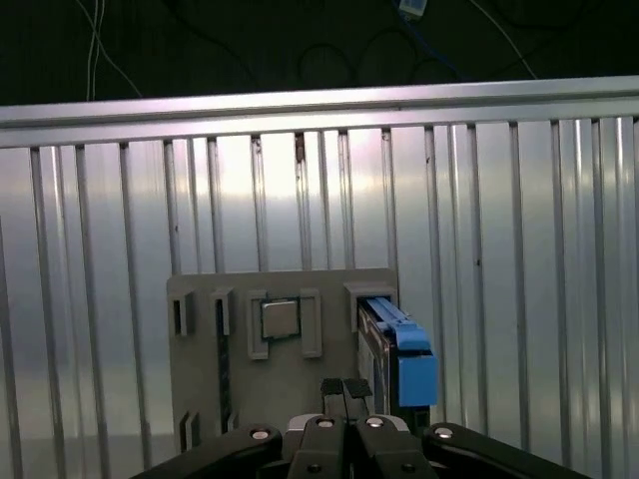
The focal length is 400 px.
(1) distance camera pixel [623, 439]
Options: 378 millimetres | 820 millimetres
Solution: 378 millimetres
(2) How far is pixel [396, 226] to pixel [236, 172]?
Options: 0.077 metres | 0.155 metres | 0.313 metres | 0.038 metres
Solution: 0.155 metres
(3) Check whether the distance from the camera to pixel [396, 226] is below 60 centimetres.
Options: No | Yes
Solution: Yes
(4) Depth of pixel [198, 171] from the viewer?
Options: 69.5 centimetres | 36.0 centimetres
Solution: 36.0 centimetres
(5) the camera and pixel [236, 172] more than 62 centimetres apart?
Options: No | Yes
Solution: No
